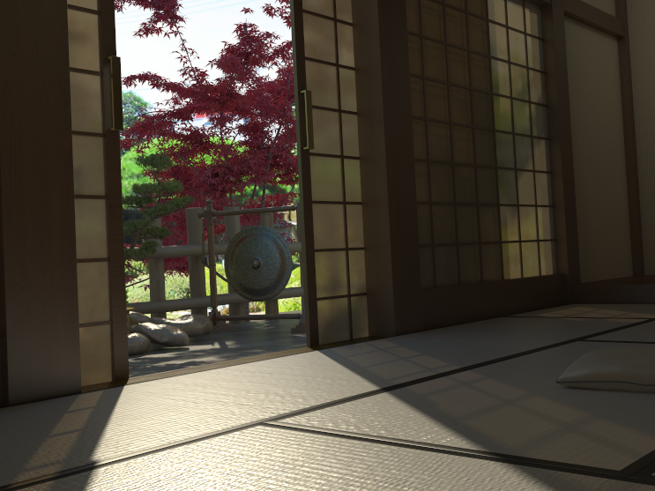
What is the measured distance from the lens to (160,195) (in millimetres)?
5574

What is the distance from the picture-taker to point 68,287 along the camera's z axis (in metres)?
2.85

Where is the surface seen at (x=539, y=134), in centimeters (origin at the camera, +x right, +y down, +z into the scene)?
(155, -81, 562)

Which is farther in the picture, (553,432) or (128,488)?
(553,432)

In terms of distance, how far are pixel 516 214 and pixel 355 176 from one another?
1.54m

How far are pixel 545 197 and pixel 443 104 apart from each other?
4.41 feet

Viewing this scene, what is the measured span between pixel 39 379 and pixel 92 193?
0.78 metres

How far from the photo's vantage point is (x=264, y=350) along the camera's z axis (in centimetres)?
478

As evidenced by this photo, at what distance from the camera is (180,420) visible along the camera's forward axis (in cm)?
222

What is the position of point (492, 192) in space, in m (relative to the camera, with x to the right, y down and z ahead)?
(1.09, -0.35, 5.10)

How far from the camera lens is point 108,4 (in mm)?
3225

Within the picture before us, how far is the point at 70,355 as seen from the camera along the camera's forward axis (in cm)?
284

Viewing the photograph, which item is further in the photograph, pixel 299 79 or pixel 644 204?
pixel 644 204

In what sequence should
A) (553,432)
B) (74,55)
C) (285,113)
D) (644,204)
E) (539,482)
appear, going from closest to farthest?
(539,482) → (553,432) → (74,55) → (644,204) → (285,113)

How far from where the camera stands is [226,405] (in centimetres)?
241

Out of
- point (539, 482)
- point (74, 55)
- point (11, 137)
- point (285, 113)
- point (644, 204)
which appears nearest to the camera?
point (539, 482)

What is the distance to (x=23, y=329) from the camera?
8.93 ft

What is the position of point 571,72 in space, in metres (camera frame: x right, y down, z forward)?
(1.92, -1.36, 6.01)

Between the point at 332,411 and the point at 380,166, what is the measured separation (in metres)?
2.18

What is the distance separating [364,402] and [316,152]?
2.00 m

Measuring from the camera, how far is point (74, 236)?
2.87 metres

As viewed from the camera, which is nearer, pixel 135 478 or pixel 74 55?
pixel 135 478

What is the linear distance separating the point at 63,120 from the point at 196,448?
1.49m
